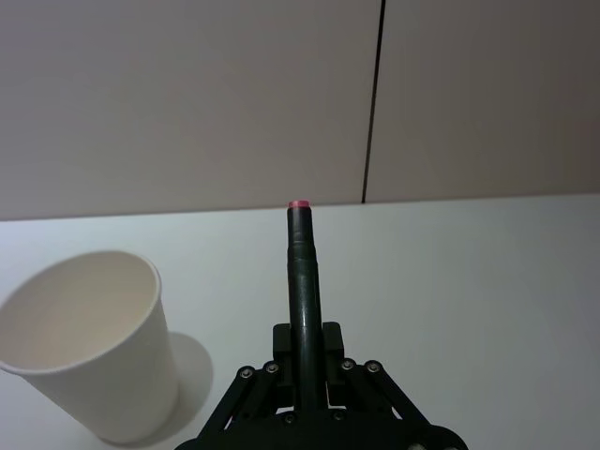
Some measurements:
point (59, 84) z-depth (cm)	39.5
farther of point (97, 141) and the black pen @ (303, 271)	point (97, 141)
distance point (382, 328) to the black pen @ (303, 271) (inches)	7.7
